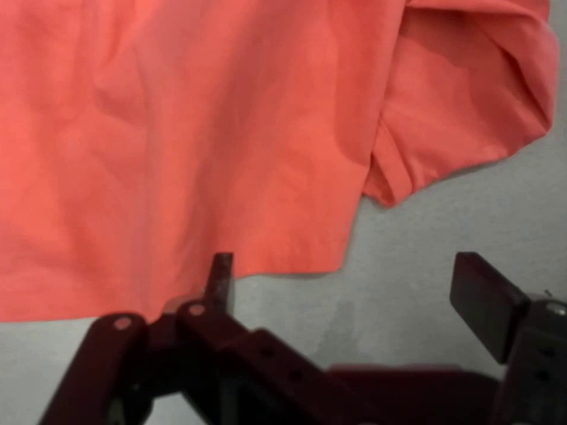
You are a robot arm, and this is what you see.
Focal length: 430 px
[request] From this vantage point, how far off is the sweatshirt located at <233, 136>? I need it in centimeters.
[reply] approximately 19.5 cm
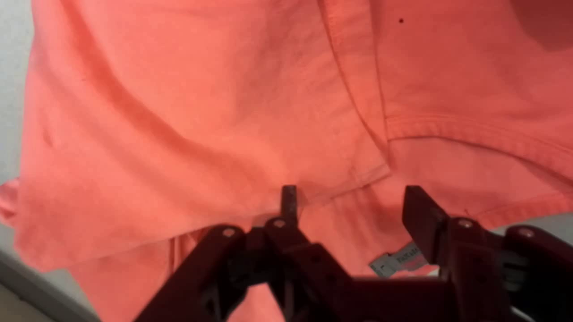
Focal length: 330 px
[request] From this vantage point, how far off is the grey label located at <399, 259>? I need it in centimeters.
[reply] approximately 17.4 cm
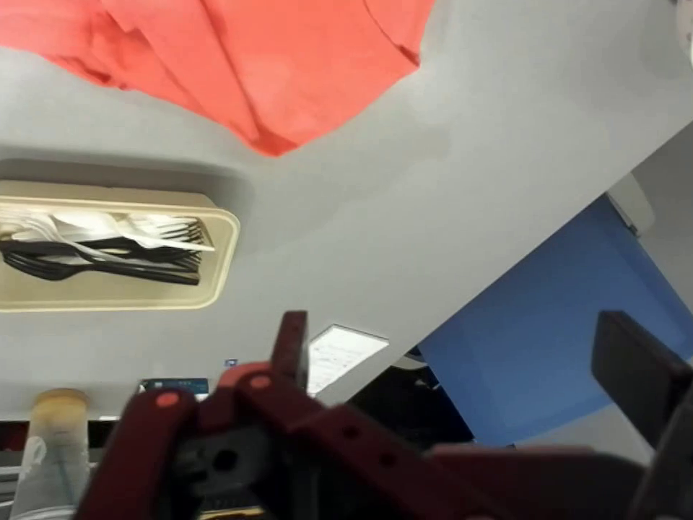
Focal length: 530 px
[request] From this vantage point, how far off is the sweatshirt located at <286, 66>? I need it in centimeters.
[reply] approximately 40.9 cm
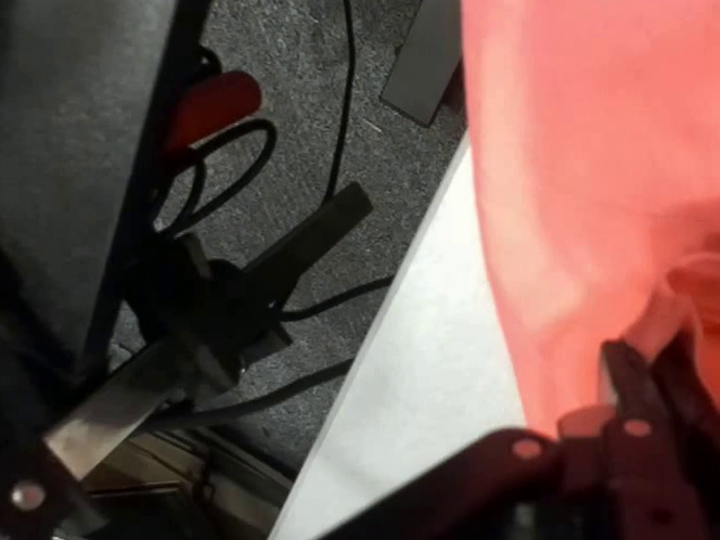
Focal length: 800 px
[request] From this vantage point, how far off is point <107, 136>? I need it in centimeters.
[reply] approximately 20.5 cm
